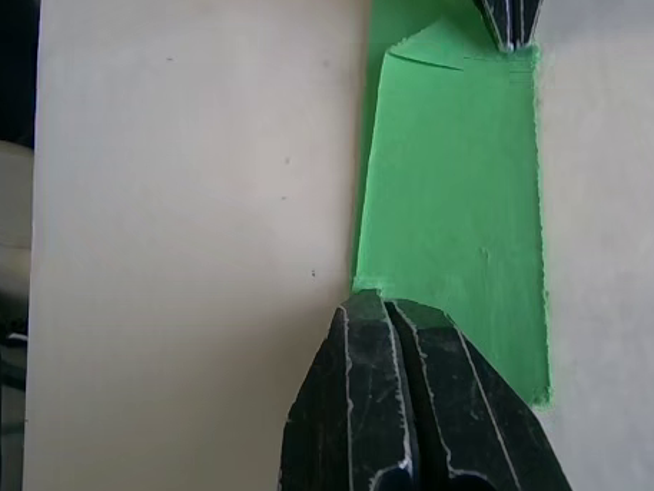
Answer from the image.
Tell me the distance from the viewpoint to the spot at [67, 79].
(A) 89 millimetres
(B) 139 millimetres
(B)

Is the distance from the camera to the spot at [178, 275] smaller than the distance from the camera to the spot at [15, 299]?
(A) No
(B) Yes
(B)

Give me the range from the camera to the spot at [158, 106].
(A) 21 millimetres
(B) 132 millimetres
(C) 71 millimetres
(D) 38 millimetres
(B)

Tell me if the spot at [338, 269] is nearer to the camera than 200 millimetres.
(A) Yes
(B) No
(A)

What's the z-distance of the spot at [437, 212] from the camera?
(A) 109 millimetres
(B) 60 millimetres
(A)

Range to the spot at [491, 22]?
(A) 55 millimetres
(B) 118 millimetres
(B)

Can you estimate how far the spot at [67, 79] is from the spot at [491, 22]?
(A) 101 millimetres
(B) 220 millimetres
(A)

